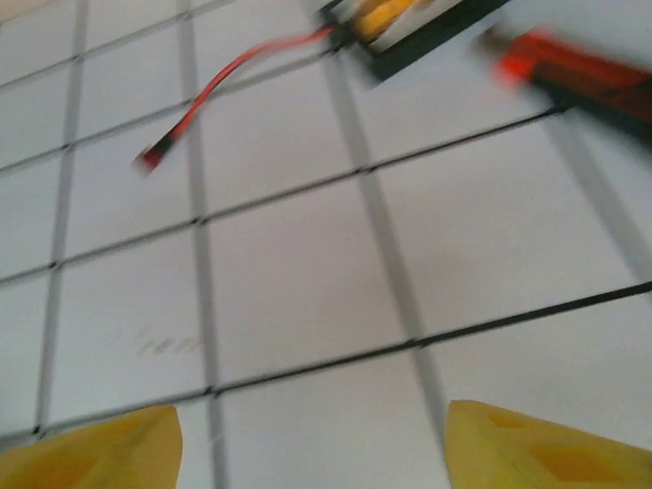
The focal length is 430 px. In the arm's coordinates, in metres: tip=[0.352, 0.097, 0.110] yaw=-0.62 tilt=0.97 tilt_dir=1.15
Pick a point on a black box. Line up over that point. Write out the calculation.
Black box: at (411, 22)
Spot straight below the gripper: (376, 457)
Gap right in the picture ~ 0.044 m
Gap up in the picture ~ 0.231 m
Picture right, in the arm's axes = (cos(yaw), sin(yaw)) = (cos(-0.62), sin(-0.62)) = (0.814, -0.581)
Picture up, in the arm's axes = (-sin(yaw), cos(yaw)) = (0.581, 0.814)
Move = gap right * picture right + gap up * picture up = 0.044 * (0.814, -0.581) + 0.231 * (0.581, 0.814) = (0.170, 0.162) m
New position = tip + move = (0.352, 0.097) + (0.170, 0.162) = (0.522, 0.259) m
Distance to move = sqrt(0.170**2 + 0.162**2) = 0.235 m
Lined up before moving (within 0.02 m)? 0.235 >= 0.02, so no
